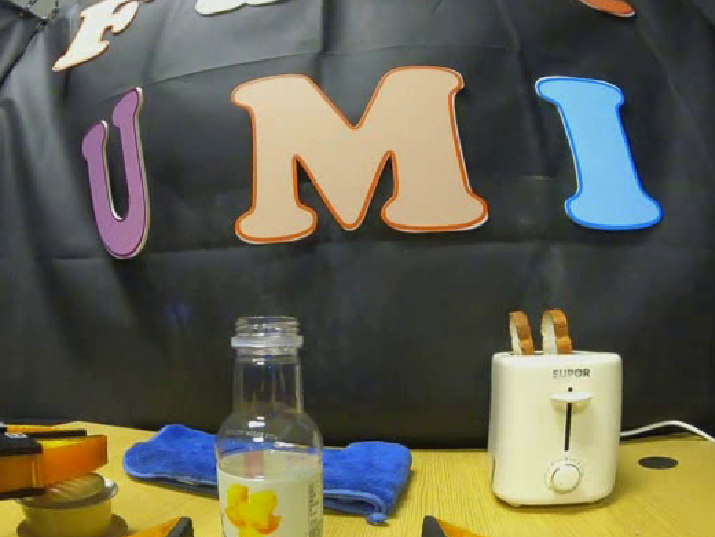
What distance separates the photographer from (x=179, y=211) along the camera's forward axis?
0.733 m

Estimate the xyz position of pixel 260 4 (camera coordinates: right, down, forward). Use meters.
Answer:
(-0.192, -0.686, 0.807)

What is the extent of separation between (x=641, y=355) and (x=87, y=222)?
1.021 metres

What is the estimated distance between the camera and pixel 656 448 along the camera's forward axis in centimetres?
51.1

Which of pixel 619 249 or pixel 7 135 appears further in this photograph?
pixel 7 135

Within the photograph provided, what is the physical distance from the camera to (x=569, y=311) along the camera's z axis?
2.019 feet

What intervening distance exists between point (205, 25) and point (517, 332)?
941 mm

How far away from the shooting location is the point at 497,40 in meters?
0.718

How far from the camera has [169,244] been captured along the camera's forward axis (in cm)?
72.6

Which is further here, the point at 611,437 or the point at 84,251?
the point at 84,251

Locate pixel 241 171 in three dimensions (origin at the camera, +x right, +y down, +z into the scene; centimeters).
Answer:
(-19.6, -19.6, 73.0)

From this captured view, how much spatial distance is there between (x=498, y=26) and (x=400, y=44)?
20.9cm

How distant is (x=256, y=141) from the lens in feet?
2.410

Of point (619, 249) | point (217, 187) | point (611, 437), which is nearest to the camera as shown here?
point (611, 437)

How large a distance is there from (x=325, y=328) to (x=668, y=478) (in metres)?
0.561

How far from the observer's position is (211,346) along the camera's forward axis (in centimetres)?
69.4

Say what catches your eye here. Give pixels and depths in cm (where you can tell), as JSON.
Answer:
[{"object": "white toaster", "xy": [554, 423], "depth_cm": 37.9}, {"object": "folded blue towel", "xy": [344, 467], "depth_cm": 45.6}, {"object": "water bottle", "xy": [270, 478]}]

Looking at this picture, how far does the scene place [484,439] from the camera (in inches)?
23.94
